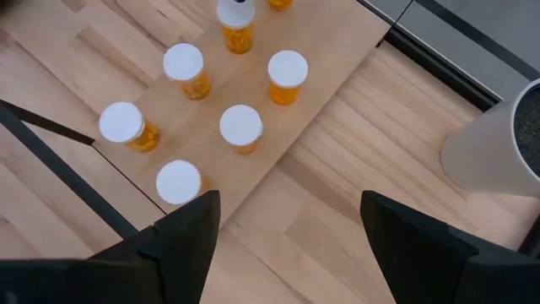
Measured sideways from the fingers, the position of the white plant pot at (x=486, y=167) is 9.7 inches to the right.
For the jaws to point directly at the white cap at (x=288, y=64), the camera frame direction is up.
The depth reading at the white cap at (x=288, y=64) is 12.3 inches.
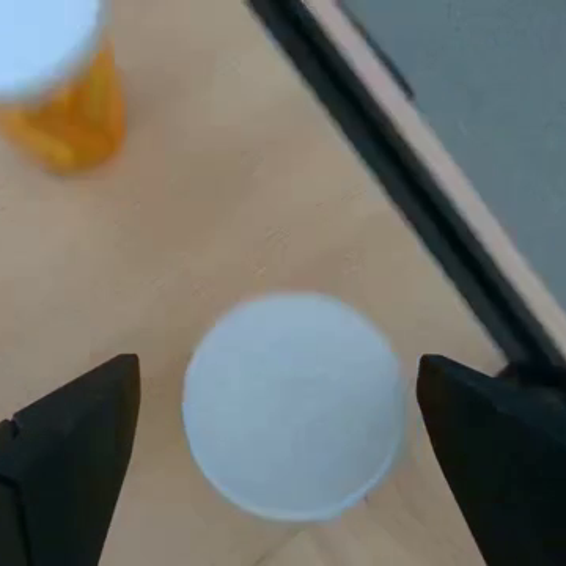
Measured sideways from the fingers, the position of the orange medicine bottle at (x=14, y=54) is 2.2 inches to the left.
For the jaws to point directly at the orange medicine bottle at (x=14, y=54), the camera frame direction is up.
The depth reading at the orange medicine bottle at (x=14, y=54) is 4.1 inches.
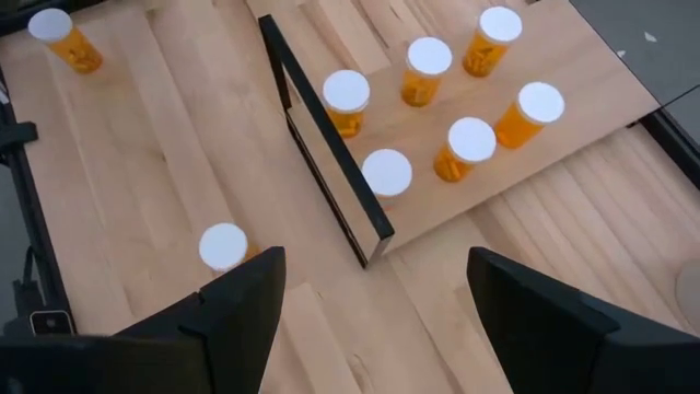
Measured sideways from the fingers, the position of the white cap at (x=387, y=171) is 1.0 inches to the right.
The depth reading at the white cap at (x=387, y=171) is 12.6 inches.
